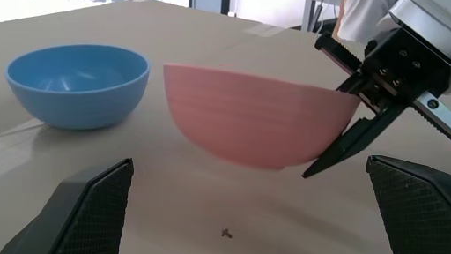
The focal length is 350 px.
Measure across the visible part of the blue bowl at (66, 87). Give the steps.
Physical span ≈ 11.9 cm
Edges: (11, 87), (145, 87)
Span in pixels = 145 - 11 = 134 px
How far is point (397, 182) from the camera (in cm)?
8.7
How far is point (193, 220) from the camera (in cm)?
24.5
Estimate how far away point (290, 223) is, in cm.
24.6
